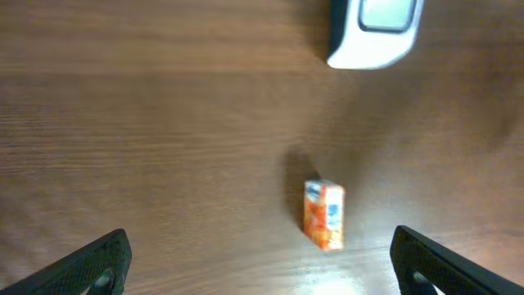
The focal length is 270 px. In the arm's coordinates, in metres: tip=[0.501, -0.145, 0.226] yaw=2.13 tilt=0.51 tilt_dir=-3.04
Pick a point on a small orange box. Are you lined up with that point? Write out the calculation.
Small orange box: at (324, 192)
Going straight down, the gripper lands at: (214, 174)
Offset right in the picture ≈ 0.124 m
Offset up in the picture ≈ -0.019 m
Picture right, in the arm's axes = (cos(yaw), sin(yaw)) = (cos(2.13), sin(2.13)) = (-0.531, 0.848)
Picture up, in the arm's axes = (-sin(yaw), cos(yaw)) = (-0.848, -0.531)
Move = offset right · picture right + offset up · picture up = 0.124 · (-0.531, 0.848) + (-0.019) · (-0.848, -0.531) = (-0.050, 0.115) m
New position = tip + move = (0.501, -0.145) + (-0.050, 0.115) = (0.451, -0.030) m
Distance to move = √((-0.050)² + 0.115²) = 0.125 m
Lined up (within 0.02 m)? 0.125 ≥ 0.02, so no
